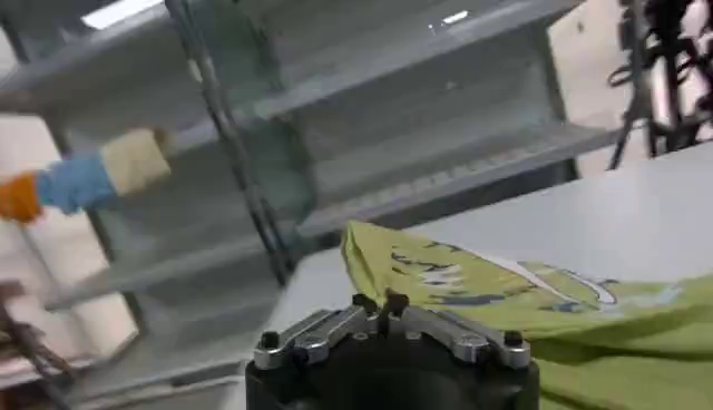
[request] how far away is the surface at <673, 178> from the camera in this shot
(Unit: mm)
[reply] Around 463 millimeters.
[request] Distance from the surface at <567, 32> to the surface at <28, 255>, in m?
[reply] The distance is about 2.612 meters.
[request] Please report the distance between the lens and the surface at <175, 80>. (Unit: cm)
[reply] The surface at <175, 80> sits about 137.3 centimeters away.
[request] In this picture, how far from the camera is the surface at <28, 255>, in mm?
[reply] Approximately 1880 millimeters.
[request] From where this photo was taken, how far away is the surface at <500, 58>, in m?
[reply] 1.239 meters.
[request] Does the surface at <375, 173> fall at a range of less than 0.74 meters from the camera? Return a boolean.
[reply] False
